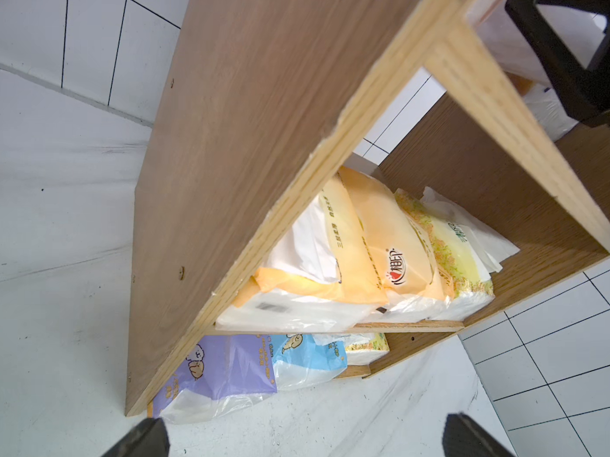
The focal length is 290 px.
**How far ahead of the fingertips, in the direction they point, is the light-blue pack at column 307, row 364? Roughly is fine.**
169 mm

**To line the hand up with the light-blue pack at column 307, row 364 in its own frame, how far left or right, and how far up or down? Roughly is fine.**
right 18 mm; down 145 mm

